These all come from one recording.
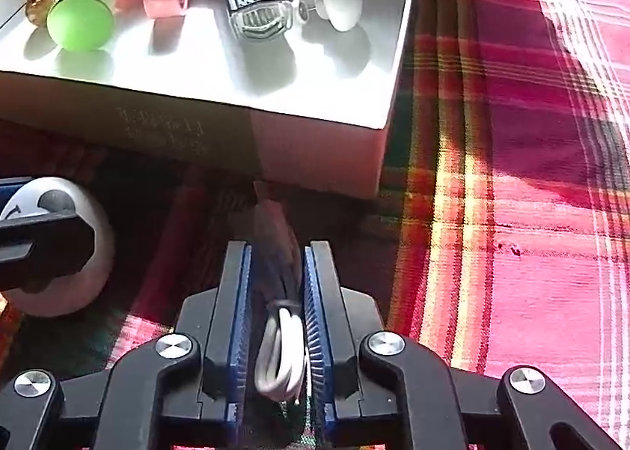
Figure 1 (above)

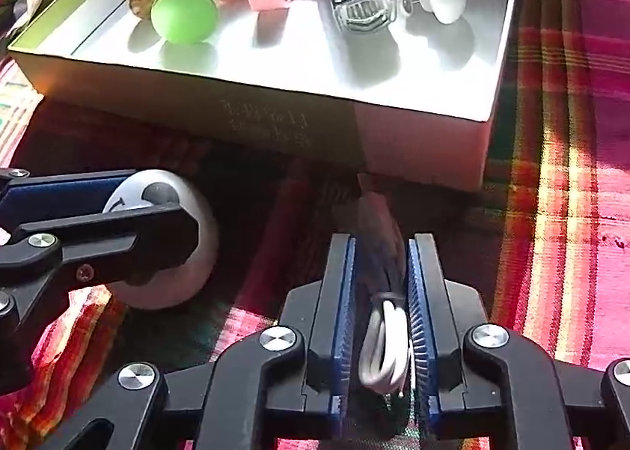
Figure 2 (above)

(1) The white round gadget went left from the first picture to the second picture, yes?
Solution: no
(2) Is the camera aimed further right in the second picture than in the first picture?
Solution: no
